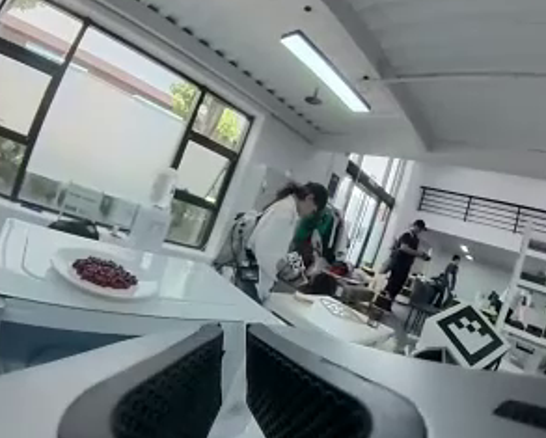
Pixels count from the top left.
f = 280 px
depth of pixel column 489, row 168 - 3.05 m
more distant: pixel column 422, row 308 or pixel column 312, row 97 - Pixel column 422, row 308
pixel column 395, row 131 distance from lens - 3.78 m
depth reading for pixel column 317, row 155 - 5.04 m
